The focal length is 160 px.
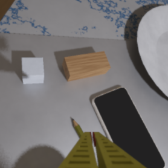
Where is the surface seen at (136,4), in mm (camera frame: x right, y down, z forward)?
(129, -196, 406)

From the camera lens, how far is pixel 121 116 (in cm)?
27.2

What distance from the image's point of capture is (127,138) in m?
0.261

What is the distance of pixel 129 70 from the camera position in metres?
0.322

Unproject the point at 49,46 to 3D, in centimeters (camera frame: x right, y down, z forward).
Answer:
(-6.3, -6.6, 29.4)

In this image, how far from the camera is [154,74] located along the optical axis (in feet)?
1.024

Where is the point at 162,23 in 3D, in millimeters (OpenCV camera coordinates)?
(180, -138, 384)

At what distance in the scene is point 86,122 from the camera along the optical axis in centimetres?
26.2

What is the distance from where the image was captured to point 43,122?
0.244m

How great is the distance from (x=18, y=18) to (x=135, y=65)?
0.241 meters

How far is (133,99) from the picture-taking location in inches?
11.84

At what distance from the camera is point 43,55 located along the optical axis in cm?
28.4

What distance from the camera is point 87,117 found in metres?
0.265
